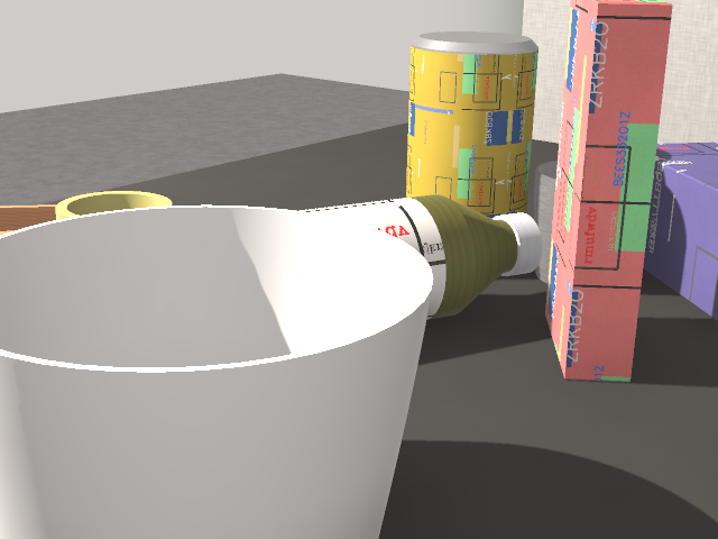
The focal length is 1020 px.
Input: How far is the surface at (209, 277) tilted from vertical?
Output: Approximately 9 deg
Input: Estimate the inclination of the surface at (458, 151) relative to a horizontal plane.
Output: Approximately 90 deg
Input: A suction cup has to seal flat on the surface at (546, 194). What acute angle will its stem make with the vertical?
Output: Approximately 89 deg
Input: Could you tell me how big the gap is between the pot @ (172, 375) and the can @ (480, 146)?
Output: Approximately 0.186 m
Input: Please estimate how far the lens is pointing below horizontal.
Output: Approximately 19 deg
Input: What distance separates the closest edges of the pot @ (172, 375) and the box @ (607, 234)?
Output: Approximately 0.105 m
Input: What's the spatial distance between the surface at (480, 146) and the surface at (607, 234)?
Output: Approximately 0.130 m
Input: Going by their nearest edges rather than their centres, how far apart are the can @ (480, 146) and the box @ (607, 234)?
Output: Approximately 0.056 m
